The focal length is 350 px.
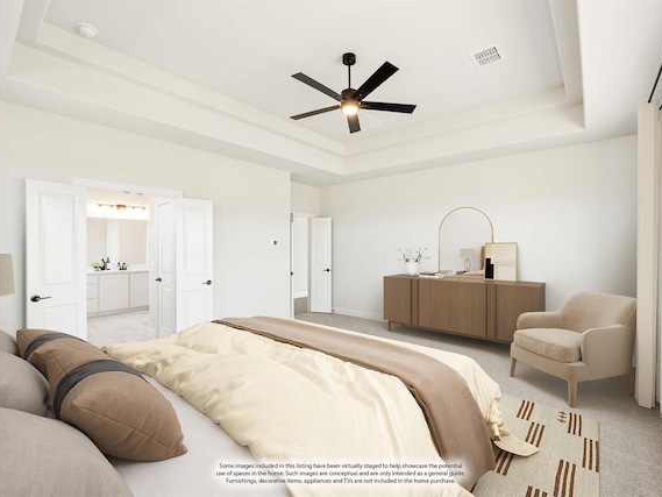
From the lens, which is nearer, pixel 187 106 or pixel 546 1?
pixel 546 1

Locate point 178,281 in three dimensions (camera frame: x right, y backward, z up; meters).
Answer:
(-1.88, -4.36, -0.40)

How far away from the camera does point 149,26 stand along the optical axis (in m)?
2.80

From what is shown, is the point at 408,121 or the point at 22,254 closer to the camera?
the point at 22,254

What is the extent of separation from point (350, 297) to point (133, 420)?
5.68 metres

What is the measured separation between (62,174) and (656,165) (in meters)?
5.38

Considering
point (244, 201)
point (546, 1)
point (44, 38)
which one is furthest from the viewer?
point (244, 201)

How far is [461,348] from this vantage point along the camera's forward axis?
14.7 ft

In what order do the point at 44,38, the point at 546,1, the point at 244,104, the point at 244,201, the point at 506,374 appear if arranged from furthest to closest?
the point at 244,201, the point at 244,104, the point at 506,374, the point at 44,38, the point at 546,1

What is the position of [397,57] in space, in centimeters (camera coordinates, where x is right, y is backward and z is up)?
(61, -316, 174)

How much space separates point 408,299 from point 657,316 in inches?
112

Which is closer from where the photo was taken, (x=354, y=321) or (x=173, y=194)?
(x=173, y=194)

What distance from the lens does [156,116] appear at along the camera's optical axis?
3646 mm

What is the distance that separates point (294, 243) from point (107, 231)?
409cm

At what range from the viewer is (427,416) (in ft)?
4.95

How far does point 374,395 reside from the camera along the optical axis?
1.49 meters

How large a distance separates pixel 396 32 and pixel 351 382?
8.84ft

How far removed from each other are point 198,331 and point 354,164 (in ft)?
13.4

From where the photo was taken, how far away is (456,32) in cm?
280

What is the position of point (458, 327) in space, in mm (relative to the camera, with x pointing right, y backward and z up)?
(1717, -4620, -1058)

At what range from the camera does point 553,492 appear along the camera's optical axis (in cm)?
180

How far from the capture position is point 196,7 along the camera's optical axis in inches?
102

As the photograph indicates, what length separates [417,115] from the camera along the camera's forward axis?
14.7ft
